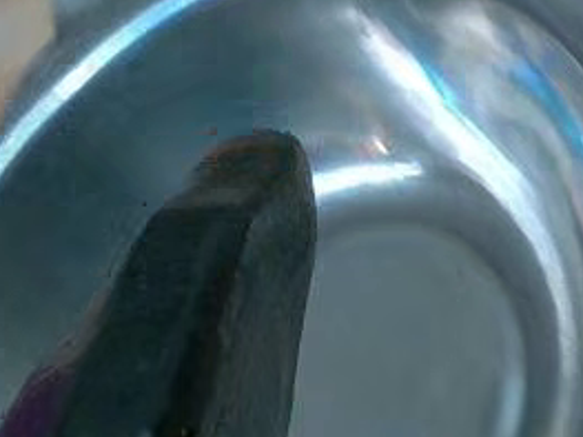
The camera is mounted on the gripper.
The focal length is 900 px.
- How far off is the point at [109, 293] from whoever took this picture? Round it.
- 7 centimetres.
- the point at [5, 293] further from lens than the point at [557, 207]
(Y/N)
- Y.
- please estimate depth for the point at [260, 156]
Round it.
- 10 centimetres.
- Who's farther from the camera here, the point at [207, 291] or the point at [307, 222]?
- The point at [307, 222].
